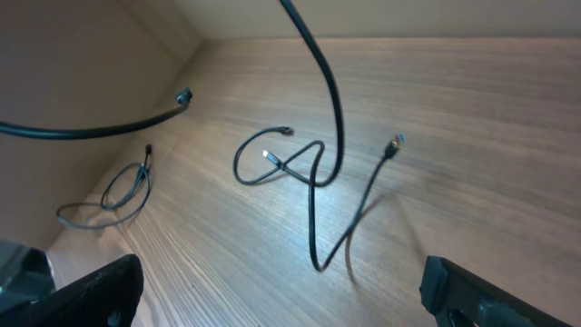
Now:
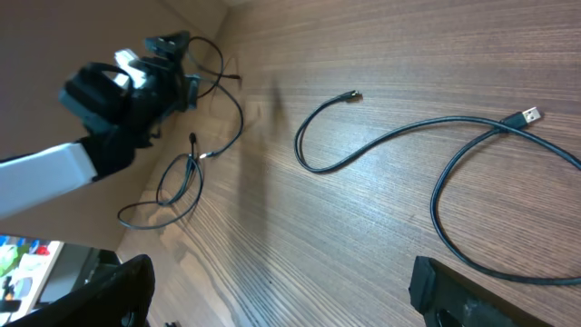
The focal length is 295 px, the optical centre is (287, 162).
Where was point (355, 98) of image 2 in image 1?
[288, 133]
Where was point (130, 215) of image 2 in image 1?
[70, 215]
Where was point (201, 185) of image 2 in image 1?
[148, 194]
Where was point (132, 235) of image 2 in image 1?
[68, 236]
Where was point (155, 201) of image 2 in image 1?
[99, 204]
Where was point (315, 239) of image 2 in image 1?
[238, 250]
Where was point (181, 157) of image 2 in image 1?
[133, 166]
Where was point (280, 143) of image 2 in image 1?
[225, 165]
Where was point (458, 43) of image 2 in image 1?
[370, 107]
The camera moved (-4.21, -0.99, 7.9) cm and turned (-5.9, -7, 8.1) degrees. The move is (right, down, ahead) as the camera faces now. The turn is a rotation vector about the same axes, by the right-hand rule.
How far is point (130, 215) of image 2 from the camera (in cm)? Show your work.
Same point in image 1: (70, 215)
Lens distortion: small
With the camera's turn undone = (70, 215) rotated by (5.9, 7, -8.1) degrees = (131, 206)
Parallax in y = 206 - 215 = -9 px, too small to triangulate
Depth by eye ~ 83.7 cm
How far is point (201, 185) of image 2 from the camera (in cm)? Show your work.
Same point in image 1: (148, 194)
Lens distortion: small
With the camera's turn undone = (148, 194) rotated by (5.9, 7, -8.1) degrees = (194, 179)
Parallax in x = 194 - 201 = -7 px, too small to triangulate
Depth by eye ~ 64.7 cm
